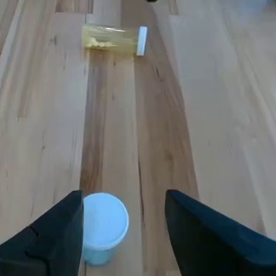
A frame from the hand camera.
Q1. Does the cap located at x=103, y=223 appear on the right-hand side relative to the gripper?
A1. No.

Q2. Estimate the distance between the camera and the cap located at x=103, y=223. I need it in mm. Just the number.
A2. 128

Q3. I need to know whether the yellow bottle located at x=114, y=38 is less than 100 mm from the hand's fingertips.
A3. No.

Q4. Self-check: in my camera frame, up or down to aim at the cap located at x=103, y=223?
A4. down

